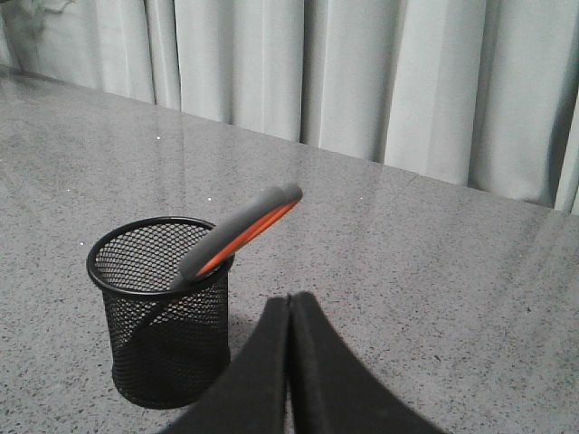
[INFO] true distance the spot at pixel (53, 90) to the spot at pixel (203, 89): 349 mm
[INFO] the spot at pixel (203, 89) distance to camera: 841 mm
[INFO] the spot at pixel (340, 129) camera distance: 739 mm
[INFO] depth of the spot at pixel (53, 90): 942 mm
[INFO] the spot at pixel (228, 415) camera distance: 65 mm
[INFO] distance from camera to the spot at pixel (239, 54): 808 mm
[INFO] the spot at pixel (497, 253) camera range: 494 mm
